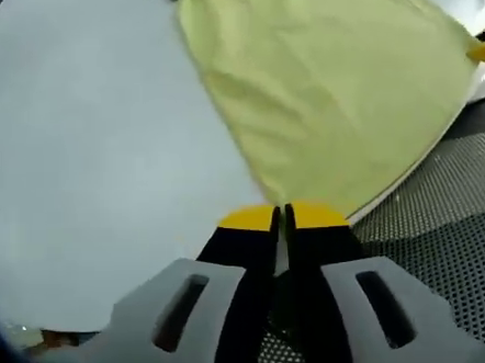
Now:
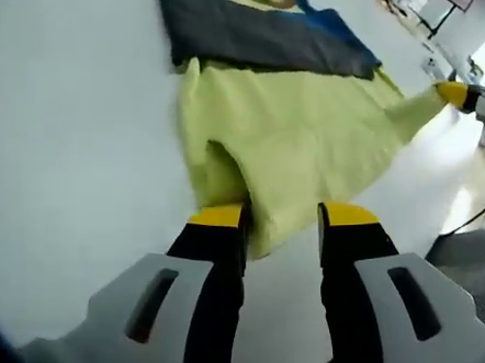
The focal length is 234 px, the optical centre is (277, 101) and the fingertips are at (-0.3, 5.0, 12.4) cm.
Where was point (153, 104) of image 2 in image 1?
[158, 24]
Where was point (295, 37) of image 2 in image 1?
out of view
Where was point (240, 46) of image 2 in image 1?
out of view
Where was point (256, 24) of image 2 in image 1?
out of view
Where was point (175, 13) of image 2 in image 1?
out of view
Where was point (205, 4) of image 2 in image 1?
out of view
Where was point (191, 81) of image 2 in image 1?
out of view
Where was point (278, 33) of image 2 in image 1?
out of view
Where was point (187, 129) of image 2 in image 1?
[186, 30]
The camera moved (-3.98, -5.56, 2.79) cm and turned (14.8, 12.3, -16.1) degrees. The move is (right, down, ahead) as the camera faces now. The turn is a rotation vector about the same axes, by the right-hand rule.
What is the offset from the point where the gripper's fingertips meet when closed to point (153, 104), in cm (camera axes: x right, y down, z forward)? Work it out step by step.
Same point in image 1: (158, 24)
Lens distortion: too large to triangulate
Depth ~ 14.3 cm
Right of the camera ~ -8.5 cm
Down from the camera ~ 0.2 cm
From the fingertips = (right, down, depth) - fingertips = (-8.5, 0.2, 14.3) - (-0.3, 5.0, 12.4) = (-8.2, -4.8, 1.9) cm
Between the fingers? no
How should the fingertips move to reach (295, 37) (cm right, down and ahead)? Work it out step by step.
Same point in image 1: out of view, so can't triangulate
Depth ~ 29.0 cm
Right of the camera ~ 2.3 cm
Down from the camera ~ -8.1 cm
From the fingertips = (right, down, depth) - fingertips = (2.3, -8.1, 29.0) - (-0.3, 5.0, 12.4) = (2.6, -13.1, 16.6) cm
Between the fingers? no
